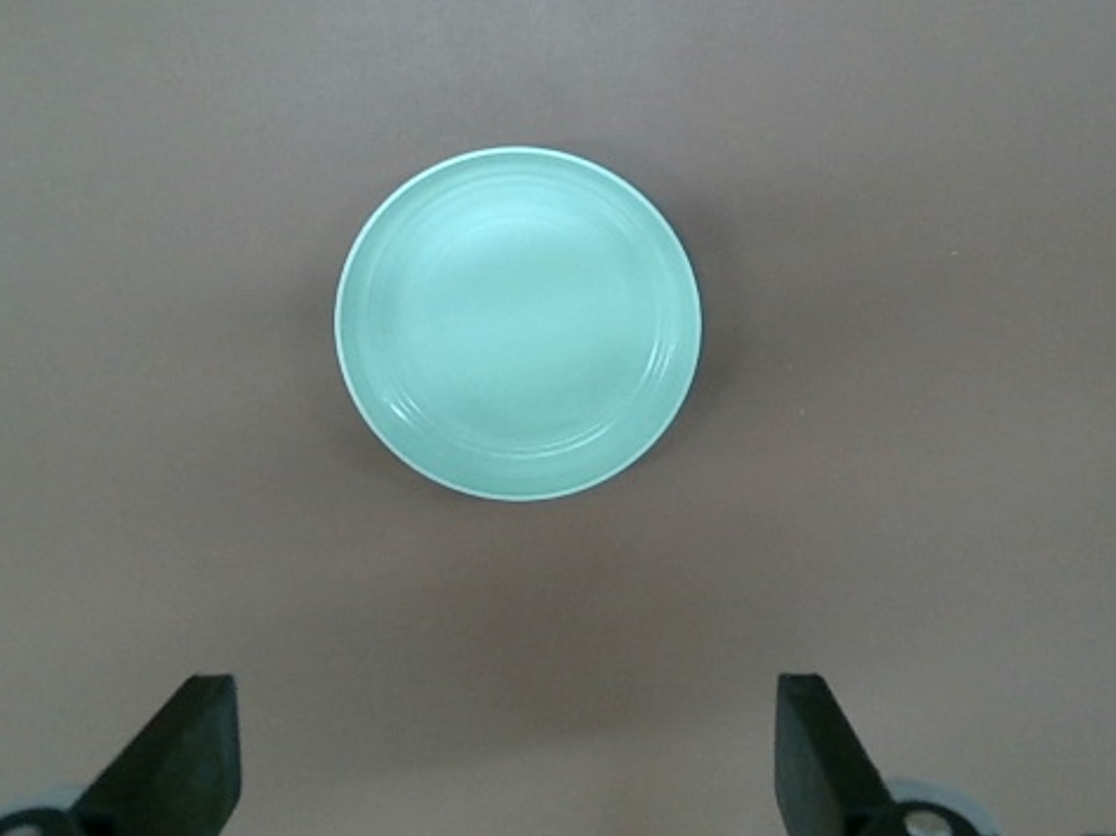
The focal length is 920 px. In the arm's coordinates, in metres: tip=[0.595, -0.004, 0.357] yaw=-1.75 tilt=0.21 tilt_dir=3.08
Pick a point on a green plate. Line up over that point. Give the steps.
Green plate: pixel (516, 304)
Where the gripper would land: (531, 273)
Error right in the image ≈ -0.009 m
Error up in the image ≈ -0.018 m
Image right, in the arm's axes = (cos(yaw), sin(yaw)) = (cos(-1.75), sin(-1.75)) = (-0.178, -0.984)
Image up, in the arm's axes = (-sin(yaw), cos(yaw)) = (0.984, -0.178)
Move = error right × image right + error up × image up = -0.009 × (-0.178, -0.984) + (-0.018) × (0.984, -0.178) = (-0.016, 0.012) m
Target = tip + move = (0.595, -0.004) + (-0.016, 0.012) = (0.579, 0.008) m
Length of the move = √((-0.016)² + 0.012²) = 0.02000 m
Lined up to begin with (within 0.02 m)? 0.02000 ≥ 0.02, so no
